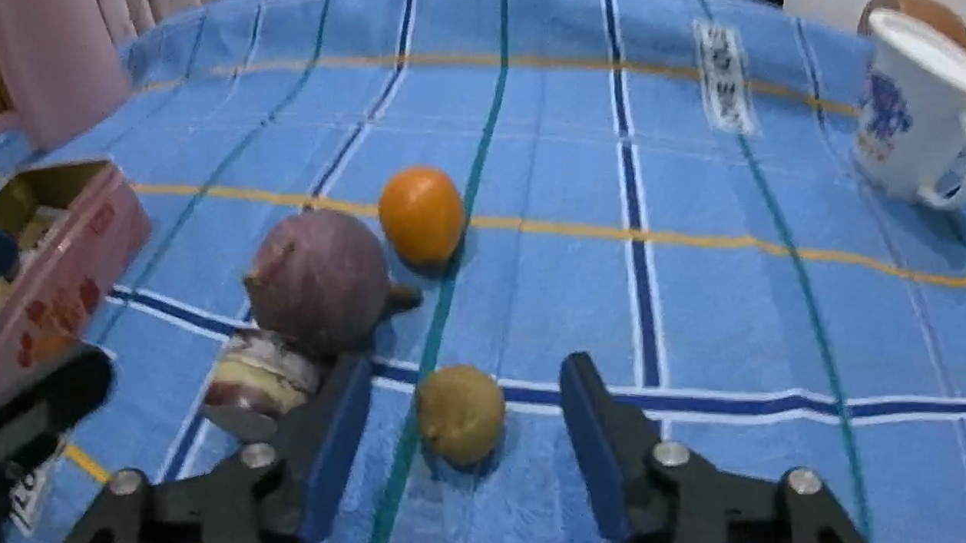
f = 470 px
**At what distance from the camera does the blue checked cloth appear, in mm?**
151 mm

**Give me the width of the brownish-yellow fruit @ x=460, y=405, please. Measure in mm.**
24 mm

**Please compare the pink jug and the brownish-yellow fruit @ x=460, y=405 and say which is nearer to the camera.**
the brownish-yellow fruit

